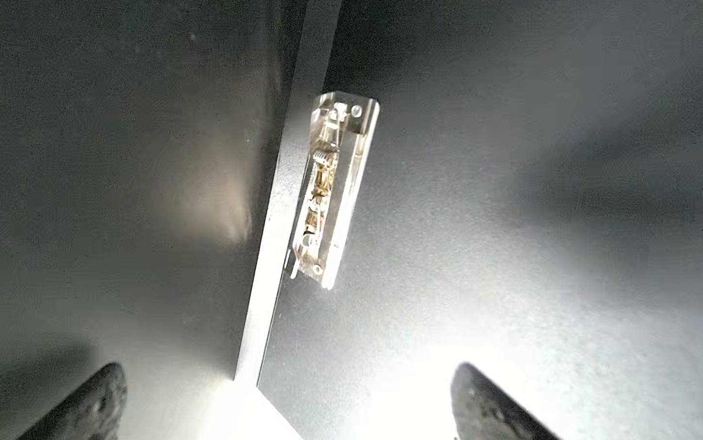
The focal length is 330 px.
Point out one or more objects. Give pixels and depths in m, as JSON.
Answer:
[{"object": "folder", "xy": [548, 265], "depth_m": 0.138}]

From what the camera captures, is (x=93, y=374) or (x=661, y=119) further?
(x=661, y=119)

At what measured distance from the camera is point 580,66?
122mm

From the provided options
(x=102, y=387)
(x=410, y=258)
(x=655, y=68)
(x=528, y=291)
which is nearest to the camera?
(x=102, y=387)

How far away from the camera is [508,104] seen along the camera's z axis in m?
0.134

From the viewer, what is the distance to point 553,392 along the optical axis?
14.4 centimetres

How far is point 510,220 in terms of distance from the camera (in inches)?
5.53

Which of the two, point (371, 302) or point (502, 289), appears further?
point (371, 302)

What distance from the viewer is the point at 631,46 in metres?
0.117

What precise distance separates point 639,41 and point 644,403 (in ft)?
0.358

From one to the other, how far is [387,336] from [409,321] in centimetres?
1.5

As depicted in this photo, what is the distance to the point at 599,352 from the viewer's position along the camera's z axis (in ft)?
0.444

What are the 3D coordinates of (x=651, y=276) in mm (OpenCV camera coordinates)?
(93, 16, 125)

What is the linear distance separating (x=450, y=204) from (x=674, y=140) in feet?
0.215

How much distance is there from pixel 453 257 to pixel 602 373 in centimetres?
5.7

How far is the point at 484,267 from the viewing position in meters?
0.148

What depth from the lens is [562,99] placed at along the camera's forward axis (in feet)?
0.414

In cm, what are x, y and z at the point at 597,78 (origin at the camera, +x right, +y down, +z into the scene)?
(7.9, -4.4, 12.1)
